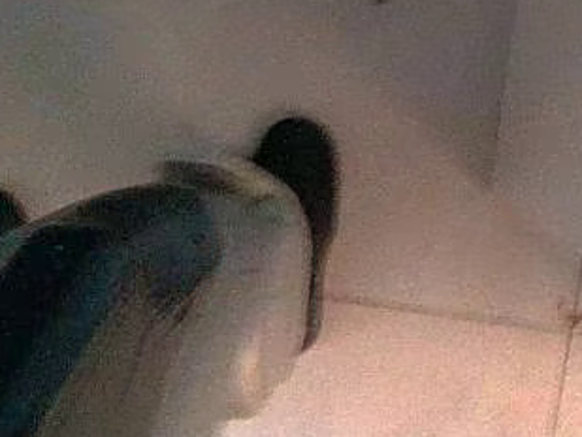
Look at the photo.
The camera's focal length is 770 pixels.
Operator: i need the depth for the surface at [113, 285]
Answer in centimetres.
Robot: I'd say 7.3 centimetres.
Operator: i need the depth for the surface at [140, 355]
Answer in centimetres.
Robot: I'd say 8.0 centimetres.
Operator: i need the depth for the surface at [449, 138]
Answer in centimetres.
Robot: I'd say 59.5 centimetres.
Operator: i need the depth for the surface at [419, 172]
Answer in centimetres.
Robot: I'd say 60.5 centimetres.
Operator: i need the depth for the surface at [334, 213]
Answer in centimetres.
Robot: I'd say 62.2 centimetres.
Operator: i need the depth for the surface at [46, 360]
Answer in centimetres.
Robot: I'd say 6.5 centimetres.
